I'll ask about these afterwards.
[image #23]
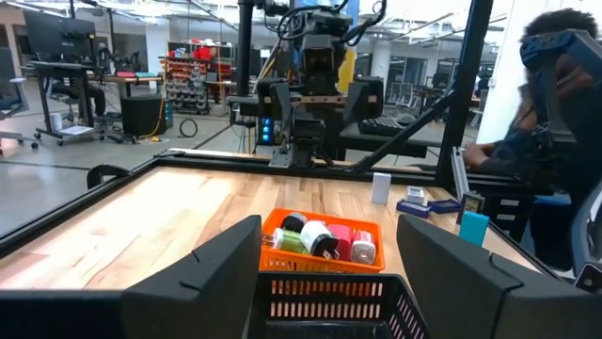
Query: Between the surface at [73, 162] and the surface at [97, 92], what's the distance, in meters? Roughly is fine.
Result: 1.3 m.
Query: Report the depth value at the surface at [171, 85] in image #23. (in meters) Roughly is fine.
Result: 4.2 m.
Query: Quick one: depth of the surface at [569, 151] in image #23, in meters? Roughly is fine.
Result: 0.7 m.
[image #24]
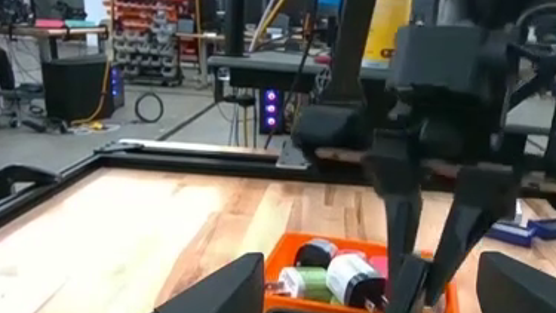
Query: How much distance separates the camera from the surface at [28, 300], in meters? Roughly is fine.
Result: 0.4 m.
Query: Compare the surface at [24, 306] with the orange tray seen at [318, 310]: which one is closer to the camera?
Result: The orange tray seen at [318, 310].
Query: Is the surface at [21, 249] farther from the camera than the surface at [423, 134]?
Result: Yes.
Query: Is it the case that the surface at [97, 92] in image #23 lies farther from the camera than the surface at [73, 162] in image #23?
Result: Yes.
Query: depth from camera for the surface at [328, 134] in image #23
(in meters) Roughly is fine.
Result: 1.1 m.
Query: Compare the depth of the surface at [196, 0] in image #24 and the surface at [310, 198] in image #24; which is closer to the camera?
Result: The surface at [310, 198] in image #24.
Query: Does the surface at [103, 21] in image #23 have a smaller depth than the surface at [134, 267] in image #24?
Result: No.
